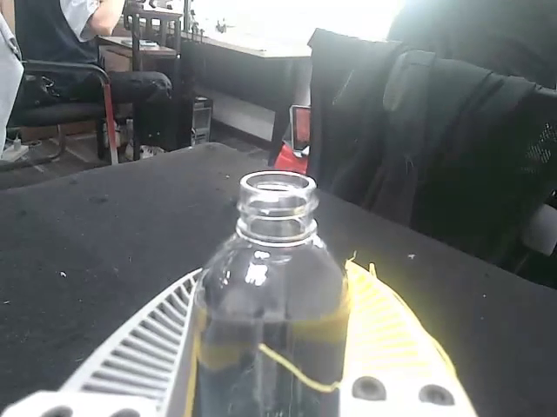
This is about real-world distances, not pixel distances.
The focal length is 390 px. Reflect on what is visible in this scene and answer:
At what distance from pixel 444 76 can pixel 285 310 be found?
2.006ft

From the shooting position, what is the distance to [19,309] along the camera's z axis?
277 mm

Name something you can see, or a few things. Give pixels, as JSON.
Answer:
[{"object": "clear bottle", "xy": [277, 217]}]

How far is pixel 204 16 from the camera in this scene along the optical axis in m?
2.469

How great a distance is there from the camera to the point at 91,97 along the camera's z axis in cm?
166.9

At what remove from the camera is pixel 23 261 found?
0.319 meters

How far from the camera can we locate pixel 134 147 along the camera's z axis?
2.020 m

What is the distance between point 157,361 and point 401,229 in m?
0.427

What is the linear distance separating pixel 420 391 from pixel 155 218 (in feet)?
1.183

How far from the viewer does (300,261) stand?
0.102 metres

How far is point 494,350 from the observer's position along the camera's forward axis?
1.055ft

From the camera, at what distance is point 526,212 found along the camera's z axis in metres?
0.645

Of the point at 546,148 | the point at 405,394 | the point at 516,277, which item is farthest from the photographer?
the point at 546,148

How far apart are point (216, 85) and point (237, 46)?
33.9 cm

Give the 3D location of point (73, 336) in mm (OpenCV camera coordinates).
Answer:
(-131, 90, 267)

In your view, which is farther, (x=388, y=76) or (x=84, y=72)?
(x=84, y=72)

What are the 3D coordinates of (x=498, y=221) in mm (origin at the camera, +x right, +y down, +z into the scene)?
(389, 31, 668)

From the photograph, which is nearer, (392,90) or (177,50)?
(392,90)
